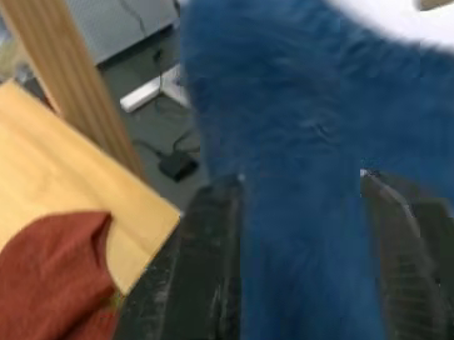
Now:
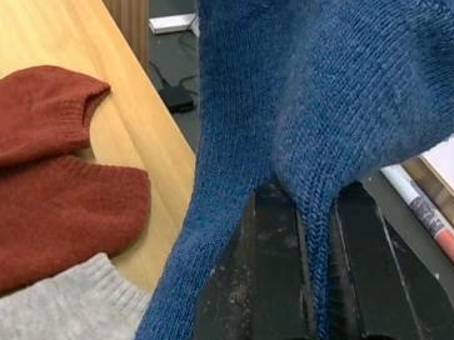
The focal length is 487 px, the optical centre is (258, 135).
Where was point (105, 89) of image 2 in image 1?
[106, 217]
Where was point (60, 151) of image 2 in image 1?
[89, 310]
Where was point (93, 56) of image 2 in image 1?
[80, 186]
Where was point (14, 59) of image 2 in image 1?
[3, 225]
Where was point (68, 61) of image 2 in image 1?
[57, 204]
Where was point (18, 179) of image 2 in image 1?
out of view
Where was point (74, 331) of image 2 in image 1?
out of view
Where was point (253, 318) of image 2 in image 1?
on the gripper
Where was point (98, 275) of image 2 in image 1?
out of view
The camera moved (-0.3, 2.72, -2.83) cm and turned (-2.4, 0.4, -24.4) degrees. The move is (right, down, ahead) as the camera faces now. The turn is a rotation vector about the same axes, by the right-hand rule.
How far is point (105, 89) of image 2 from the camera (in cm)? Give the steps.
In image 1: (106, 217)
Lens distortion: small
Corrected for the turn = (106, 217) rotated by (2.4, -0.4, 24.4) degrees = (87, 126)
Shift in y = 126 − 89 = 37 px
Pixels from centre = 126 − 135 = -9 px
Depth = (focal length × move down − pixels from centre × move ahead) / shift = (487 × 2.72 − (-9) × (-2.83)) / 37 = (1324.64 − 25.47) / 37 = 1299.17 / 37 = 35.1 cm
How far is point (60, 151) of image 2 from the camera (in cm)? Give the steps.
In image 1: (89, 310)
Lens distortion: small
Corrected for the turn = (89, 310) rotated by (2.4, -0.4, 24.4) degrees = (35, 203)
Shift in y = 203 − 151 = 52 px
Pixels from centre = 203 − 135 = 68 px
Depth = (focal length × move down − pixels from centre × move ahead) / shift = (487 × 2.72 − 68 × (-2.83)) / 52 = (1324.64 − (-192.44)) / 52 = 1517.08 / 52 = 29.2 cm
